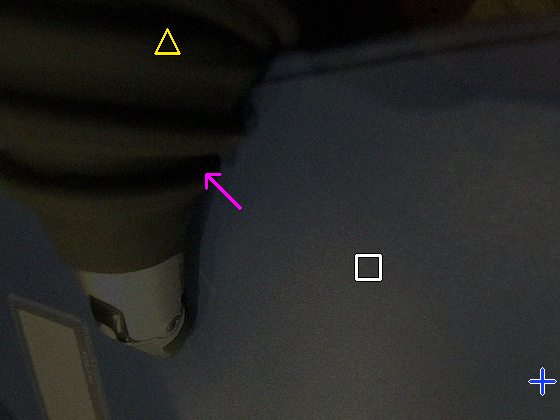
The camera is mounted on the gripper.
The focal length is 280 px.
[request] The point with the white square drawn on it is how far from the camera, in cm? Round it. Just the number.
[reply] 10
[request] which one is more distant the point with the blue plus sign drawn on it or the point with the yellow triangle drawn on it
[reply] point with the blue plus sign drawn on it
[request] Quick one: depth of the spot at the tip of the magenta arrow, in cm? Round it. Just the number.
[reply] 9
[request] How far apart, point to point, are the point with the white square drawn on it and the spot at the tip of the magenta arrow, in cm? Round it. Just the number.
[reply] 7
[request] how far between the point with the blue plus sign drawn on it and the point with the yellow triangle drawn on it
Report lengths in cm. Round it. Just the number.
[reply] 16
